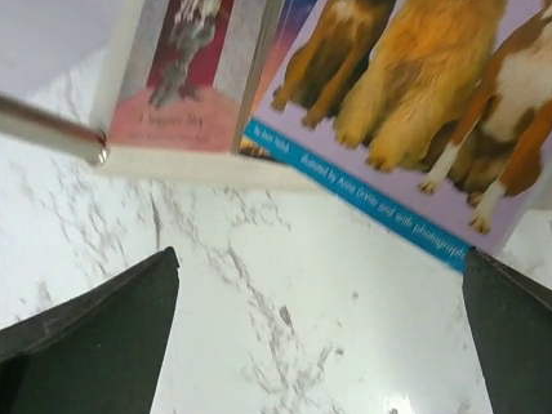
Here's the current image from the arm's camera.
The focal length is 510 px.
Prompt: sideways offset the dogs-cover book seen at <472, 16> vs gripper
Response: right: 6.6 cm

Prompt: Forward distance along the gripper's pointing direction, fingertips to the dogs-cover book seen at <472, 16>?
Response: 11.6 cm

